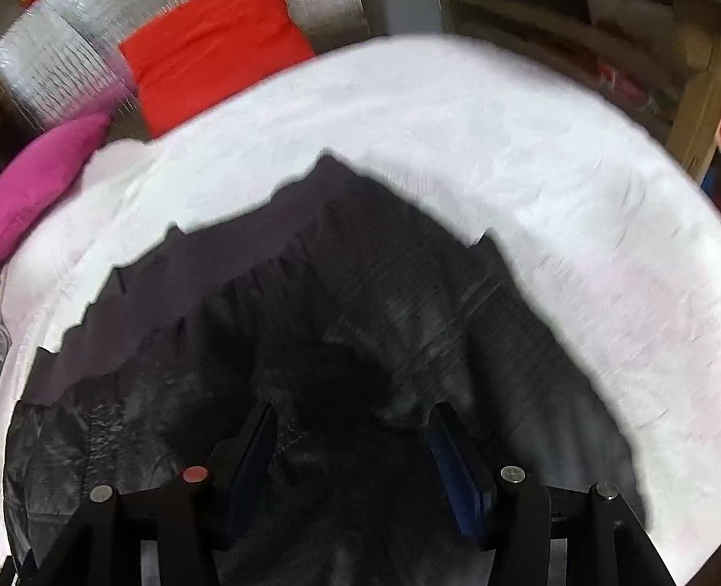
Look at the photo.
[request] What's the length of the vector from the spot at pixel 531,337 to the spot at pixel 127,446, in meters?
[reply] ~0.206 m
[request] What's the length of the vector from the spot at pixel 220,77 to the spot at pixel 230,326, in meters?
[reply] ~0.615 m
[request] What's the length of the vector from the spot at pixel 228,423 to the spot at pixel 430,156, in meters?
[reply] ~0.251 m
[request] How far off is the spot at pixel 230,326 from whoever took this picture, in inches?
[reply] ~6.6 in
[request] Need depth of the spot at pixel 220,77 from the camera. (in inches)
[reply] ~20.8 in
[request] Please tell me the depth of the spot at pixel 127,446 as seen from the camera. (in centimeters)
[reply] ~13.6 cm
